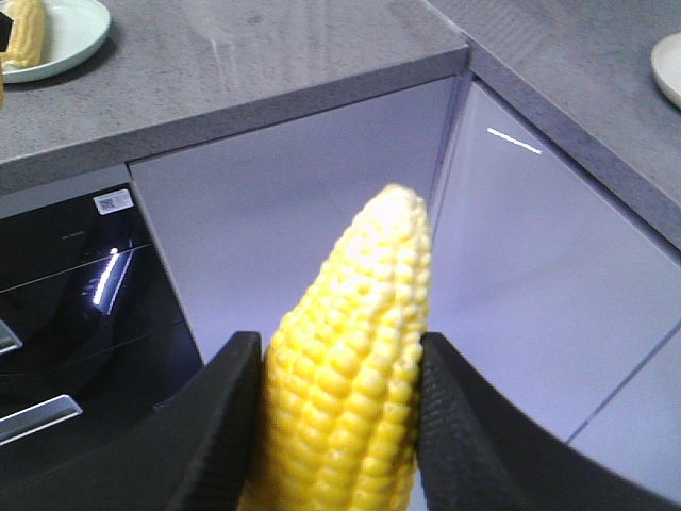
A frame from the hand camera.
Compared with the point at (530,226), is the point at (258,407) closer to the camera? (yes/no)
Yes
Depth of the point at (244,94) from the viewer in millimetres? Just the number.
626
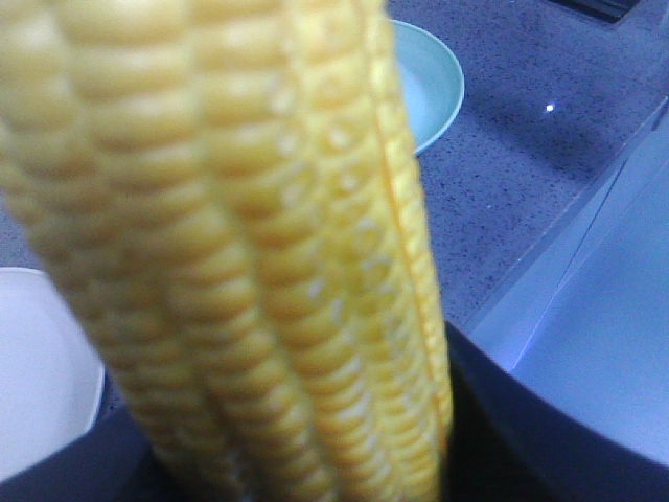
Compared with the point at (384,253), is the point at (437,130) closer to the camera? (yes/no)
No
Depth of the point at (75,368) from the viewer in millimetres? Just the number.
332
